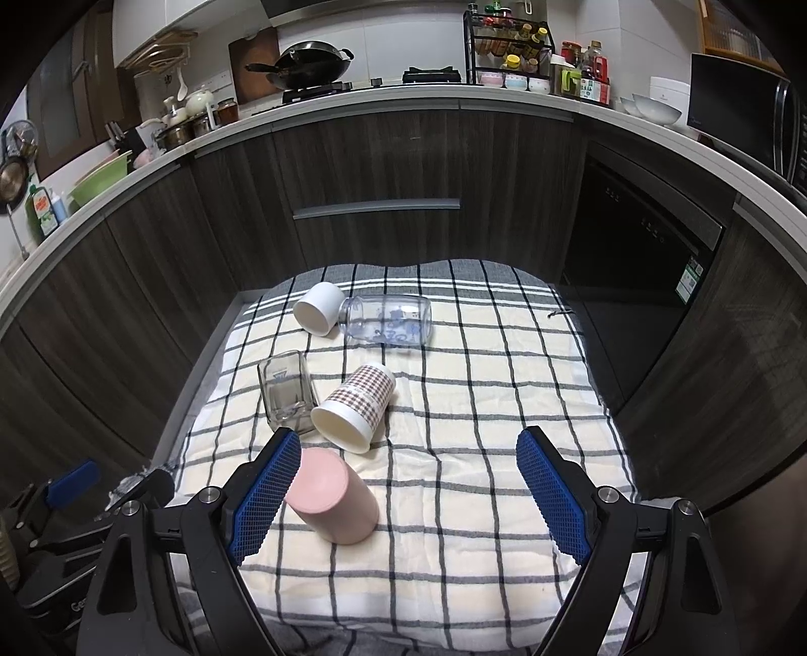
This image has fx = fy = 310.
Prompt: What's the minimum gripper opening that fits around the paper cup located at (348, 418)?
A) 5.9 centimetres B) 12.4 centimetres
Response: A) 5.9 centimetres

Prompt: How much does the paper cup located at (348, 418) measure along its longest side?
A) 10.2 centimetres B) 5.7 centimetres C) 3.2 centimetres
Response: A) 10.2 centimetres

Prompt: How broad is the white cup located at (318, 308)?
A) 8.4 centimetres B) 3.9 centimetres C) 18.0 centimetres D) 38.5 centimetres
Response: A) 8.4 centimetres

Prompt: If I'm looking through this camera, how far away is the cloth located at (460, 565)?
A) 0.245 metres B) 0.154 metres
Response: A) 0.245 metres

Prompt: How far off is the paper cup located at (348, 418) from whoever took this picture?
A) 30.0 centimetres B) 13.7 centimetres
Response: A) 30.0 centimetres

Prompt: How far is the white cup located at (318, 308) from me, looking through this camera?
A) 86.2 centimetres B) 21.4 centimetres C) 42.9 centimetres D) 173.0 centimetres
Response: C) 42.9 centimetres

